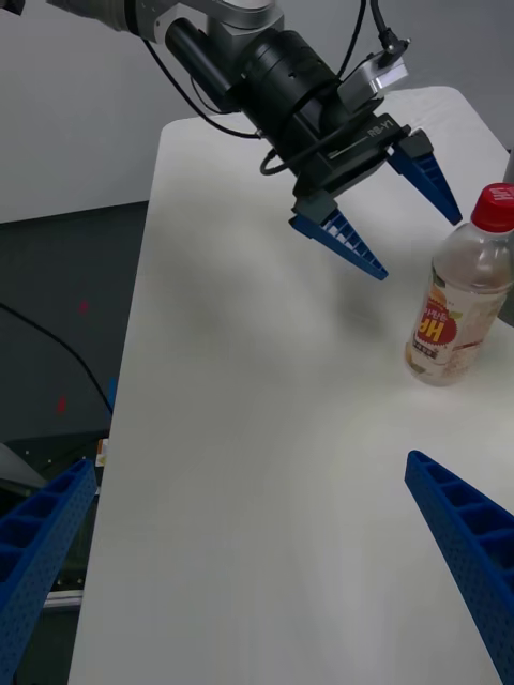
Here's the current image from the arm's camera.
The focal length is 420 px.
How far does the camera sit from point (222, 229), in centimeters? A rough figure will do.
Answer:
59 centimeters
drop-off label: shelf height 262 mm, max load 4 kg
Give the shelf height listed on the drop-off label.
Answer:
The shelf height listed is 262 mm.
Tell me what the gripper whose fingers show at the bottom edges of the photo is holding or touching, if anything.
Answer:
nothing
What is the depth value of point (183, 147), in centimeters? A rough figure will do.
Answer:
73 centimeters
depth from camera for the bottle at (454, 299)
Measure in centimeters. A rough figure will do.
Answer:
35 centimeters
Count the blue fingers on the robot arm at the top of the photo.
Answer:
There are two blue fingers on that arm.
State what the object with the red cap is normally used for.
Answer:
holding a drink
